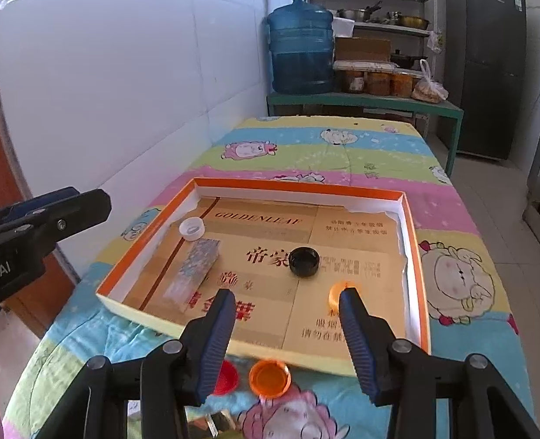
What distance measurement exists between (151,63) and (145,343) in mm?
422

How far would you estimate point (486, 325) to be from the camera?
7.02 inches

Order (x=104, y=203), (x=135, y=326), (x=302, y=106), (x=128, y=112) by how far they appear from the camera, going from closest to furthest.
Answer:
(x=104, y=203)
(x=135, y=326)
(x=128, y=112)
(x=302, y=106)

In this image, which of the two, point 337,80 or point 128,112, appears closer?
point 128,112

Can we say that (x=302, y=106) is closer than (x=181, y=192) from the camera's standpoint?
No

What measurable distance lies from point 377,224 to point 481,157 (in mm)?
2163

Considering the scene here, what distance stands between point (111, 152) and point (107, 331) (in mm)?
244

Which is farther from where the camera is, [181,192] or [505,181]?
[505,181]

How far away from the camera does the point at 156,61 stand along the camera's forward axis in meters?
0.384

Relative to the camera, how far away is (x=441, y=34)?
4.433ft

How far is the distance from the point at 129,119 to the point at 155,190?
13.5cm

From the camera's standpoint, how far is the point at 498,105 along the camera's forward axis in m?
1.329

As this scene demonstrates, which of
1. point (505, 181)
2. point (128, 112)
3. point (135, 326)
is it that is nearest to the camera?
point (135, 326)

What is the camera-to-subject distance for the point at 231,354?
199 millimetres

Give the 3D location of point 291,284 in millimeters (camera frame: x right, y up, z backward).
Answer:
(21, -62, -252)

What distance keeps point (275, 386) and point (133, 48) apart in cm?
47.8

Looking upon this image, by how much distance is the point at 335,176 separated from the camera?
0.426 m

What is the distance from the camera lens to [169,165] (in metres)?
0.473

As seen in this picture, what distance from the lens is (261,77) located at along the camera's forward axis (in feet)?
3.044

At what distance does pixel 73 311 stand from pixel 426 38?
2.437 metres

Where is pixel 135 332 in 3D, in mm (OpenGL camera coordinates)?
(-133, -108, -221)

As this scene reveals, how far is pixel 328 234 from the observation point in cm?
30.3

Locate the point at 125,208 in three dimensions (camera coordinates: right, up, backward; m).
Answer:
(-0.224, 0.018, -0.373)
